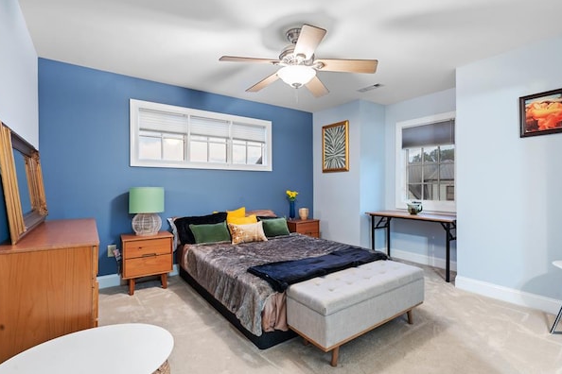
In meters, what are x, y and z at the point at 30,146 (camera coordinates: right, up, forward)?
(-2.10, 0.34, 2.39)

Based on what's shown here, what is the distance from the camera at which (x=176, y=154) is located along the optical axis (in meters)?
4.02

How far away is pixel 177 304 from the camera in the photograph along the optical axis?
2967mm

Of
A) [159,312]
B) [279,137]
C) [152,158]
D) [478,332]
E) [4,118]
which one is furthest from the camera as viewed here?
[279,137]

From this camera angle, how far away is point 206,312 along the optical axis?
2.80 metres

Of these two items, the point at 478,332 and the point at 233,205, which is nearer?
the point at 478,332

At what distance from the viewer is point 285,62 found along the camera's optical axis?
7.86 ft

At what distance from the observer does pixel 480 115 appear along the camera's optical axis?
3174mm

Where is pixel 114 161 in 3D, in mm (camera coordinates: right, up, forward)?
(-2065, 313, 3537)

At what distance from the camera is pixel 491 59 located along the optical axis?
10.1 feet

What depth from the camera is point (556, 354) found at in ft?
6.66

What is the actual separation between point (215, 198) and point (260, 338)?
2488mm

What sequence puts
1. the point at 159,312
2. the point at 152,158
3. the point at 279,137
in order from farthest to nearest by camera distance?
the point at 279,137, the point at 152,158, the point at 159,312

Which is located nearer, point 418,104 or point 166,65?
point 166,65

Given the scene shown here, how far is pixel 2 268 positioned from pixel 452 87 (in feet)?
16.1

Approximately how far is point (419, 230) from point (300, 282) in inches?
118

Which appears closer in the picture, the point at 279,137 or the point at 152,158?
the point at 152,158

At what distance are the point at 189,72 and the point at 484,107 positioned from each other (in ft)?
11.2

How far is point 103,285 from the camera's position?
345cm

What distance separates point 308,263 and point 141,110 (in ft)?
9.67

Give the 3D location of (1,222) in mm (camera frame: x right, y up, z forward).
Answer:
(-1586, -201, 1621)

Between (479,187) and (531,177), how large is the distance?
47cm

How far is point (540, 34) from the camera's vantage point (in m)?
2.60
